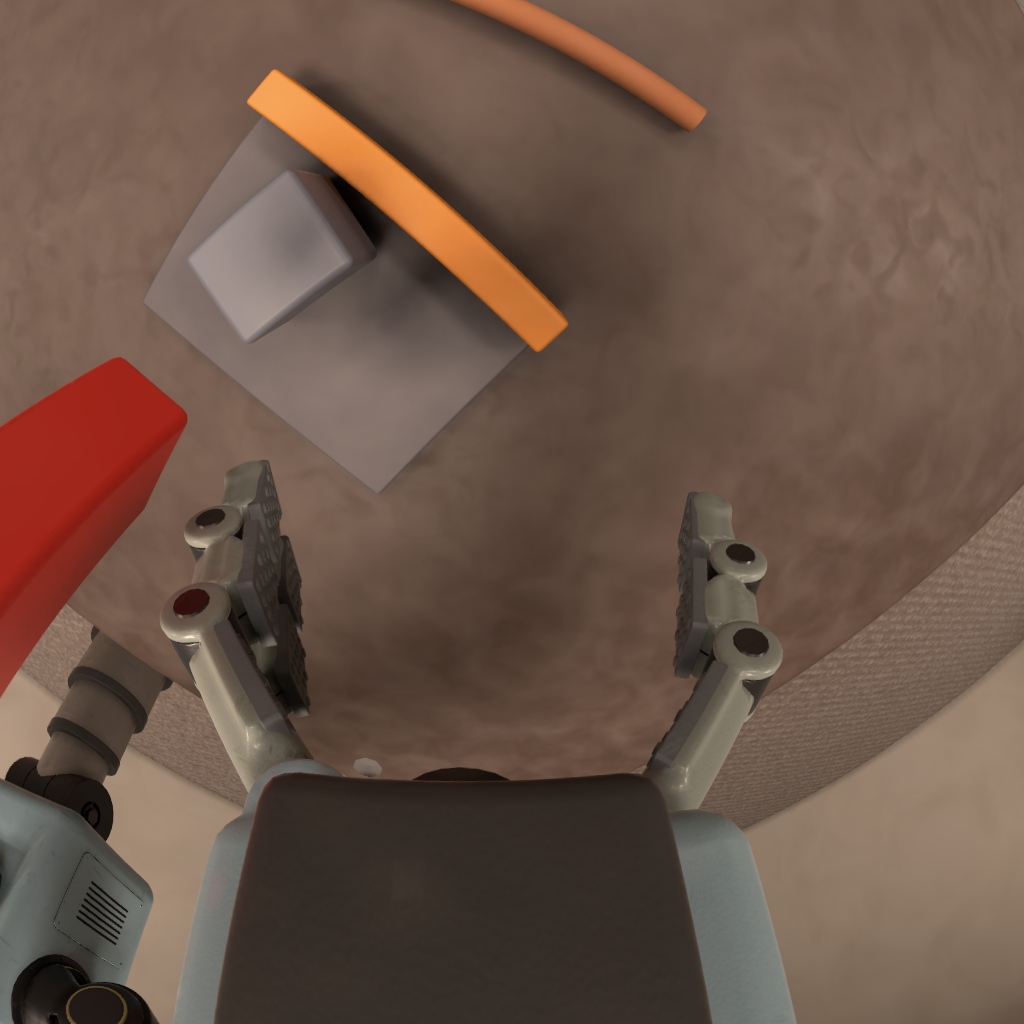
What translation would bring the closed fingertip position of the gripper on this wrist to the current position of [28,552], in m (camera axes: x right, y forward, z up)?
(-0.058, -0.098, -0.003)

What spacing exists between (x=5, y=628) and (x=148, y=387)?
2.29 inches

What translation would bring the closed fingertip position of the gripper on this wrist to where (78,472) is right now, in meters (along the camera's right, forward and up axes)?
(-0.062, -0.084, 0.009)

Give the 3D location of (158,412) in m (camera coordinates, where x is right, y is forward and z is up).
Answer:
(-0.070, 0.084, 0.020)

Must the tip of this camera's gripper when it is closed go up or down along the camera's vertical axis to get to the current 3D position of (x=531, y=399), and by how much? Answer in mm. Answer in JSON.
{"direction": "up", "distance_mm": 63}

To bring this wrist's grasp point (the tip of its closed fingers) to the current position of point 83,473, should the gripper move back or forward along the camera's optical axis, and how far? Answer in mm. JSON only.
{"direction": "back", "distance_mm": 83}

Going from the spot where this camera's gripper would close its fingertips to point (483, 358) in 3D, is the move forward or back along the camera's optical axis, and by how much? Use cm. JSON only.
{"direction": "forward", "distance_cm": 9.7}

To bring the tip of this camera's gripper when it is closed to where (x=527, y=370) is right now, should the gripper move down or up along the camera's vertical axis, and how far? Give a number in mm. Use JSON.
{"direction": "up", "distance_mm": 76}

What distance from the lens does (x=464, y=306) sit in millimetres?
228

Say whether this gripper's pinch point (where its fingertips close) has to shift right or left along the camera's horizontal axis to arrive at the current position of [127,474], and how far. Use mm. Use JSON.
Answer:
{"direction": "left", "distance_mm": 59}

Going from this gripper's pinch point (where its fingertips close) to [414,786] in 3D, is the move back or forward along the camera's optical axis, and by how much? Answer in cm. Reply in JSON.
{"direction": "back", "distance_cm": 11.2}

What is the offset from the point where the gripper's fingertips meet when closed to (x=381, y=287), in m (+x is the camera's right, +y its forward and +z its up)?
(-0.053, 0.075, 0.109)

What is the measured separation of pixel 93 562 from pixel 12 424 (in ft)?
0.117

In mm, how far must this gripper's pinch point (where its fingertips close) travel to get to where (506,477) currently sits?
149

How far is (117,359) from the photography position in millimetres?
81

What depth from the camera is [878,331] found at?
0.244m

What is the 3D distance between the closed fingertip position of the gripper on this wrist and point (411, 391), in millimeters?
130

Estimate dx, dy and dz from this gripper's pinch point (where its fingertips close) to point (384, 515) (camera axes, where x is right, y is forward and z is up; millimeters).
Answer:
(-69, 158, 0)

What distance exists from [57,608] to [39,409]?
0.037 meters

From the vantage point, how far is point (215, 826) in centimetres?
192.7
